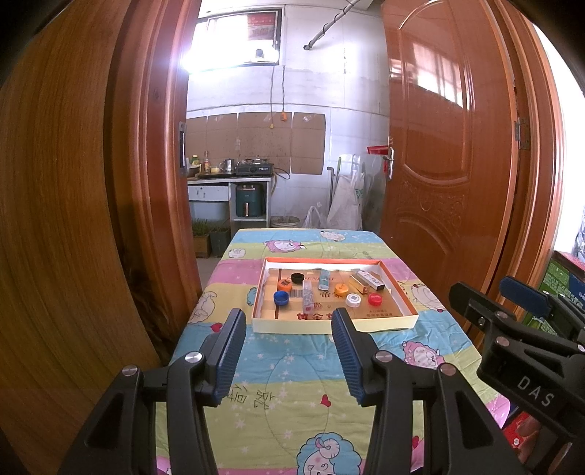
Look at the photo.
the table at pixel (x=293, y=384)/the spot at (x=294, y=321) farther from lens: spot at (x=294, y=321)
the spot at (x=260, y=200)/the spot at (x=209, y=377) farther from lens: spot at (x=260, y=200)
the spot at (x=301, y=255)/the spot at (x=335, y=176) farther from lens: spot at (x=335, y=176)
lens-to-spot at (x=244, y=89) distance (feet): 6.0
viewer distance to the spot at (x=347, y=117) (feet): 6.5
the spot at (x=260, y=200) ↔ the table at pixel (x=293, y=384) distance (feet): 5.9
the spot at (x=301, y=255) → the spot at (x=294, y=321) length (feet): 1.1
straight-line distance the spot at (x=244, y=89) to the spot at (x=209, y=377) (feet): 8.3
